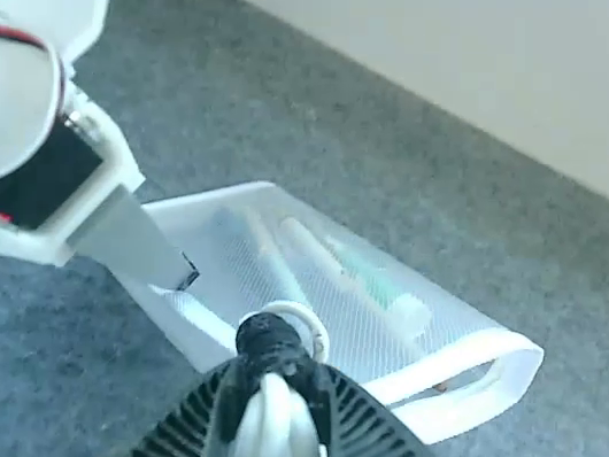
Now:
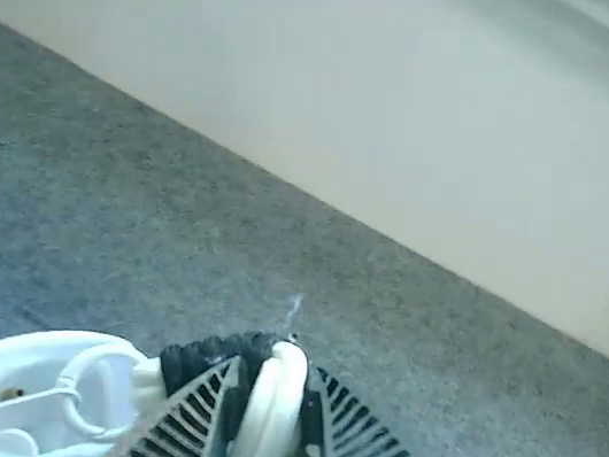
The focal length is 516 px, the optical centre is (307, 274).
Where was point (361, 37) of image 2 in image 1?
out of view
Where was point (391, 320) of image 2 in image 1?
[488, 208]
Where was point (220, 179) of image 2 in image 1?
[312, 67]
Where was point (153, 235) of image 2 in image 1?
[251, 115]
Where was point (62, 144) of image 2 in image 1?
[161, 28]
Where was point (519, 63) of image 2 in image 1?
out of view
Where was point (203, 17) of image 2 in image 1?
out of view
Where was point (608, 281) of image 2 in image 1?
out of view
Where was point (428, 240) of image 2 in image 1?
[527, 132]
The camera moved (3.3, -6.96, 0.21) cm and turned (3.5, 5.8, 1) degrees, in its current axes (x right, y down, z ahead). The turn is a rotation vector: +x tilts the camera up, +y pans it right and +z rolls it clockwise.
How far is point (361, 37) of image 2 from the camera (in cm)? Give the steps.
Match in image 1: out of view, so can't triangulate
Depth by eye ≈ 38.2 cm
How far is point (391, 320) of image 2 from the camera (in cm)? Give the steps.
Match in image 1: (488, 208)
Lens distortion: small
Corrected for the turn = (488, 208) rotated by (-3.5, -5.8, -1) degrees = (429, 239)
Shift in y = 239 − 320 = -81 px
Pixels from centre = 239 − 274 = -35 px
Depth = (focal length × move down − pixels from centre × move ahead) ÷ shift = (516 × (-6.96) − (-35) × 0.21) ÷ (-81) = (-3591.36 − (-7.35)) ÷ (-81) = -3584.01 ÷ (-81) = 44.2 cm
